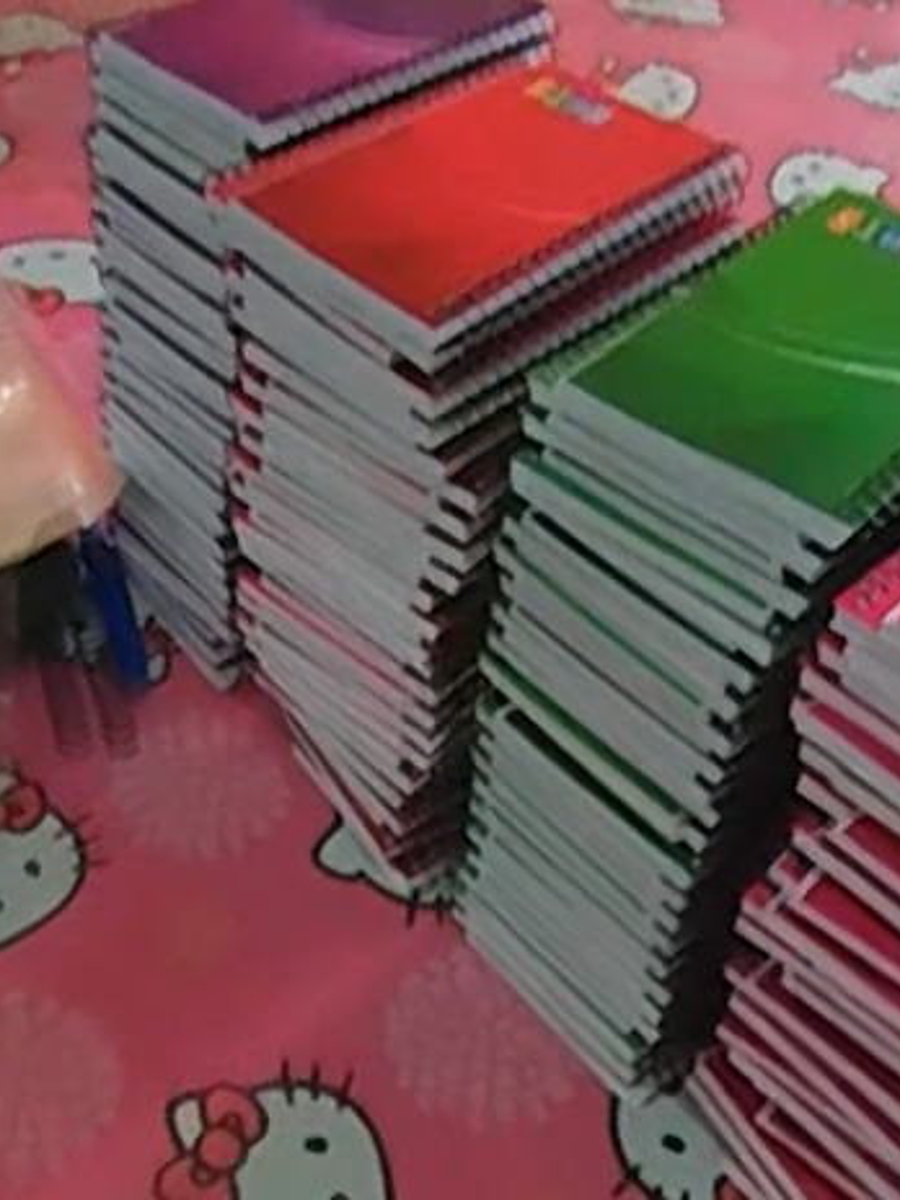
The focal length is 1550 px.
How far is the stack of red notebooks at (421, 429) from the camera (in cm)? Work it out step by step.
Opposite edges: (709, 135), (379, 884)
Actual span ≈ 28.0 cm
Span in the image = √((709 - 379)² + (884 - 135)²) = 818 px
Distance from the camera = focal length · actual span / span in the image = 1550 · 28.0 / 818 = 53.1 cm
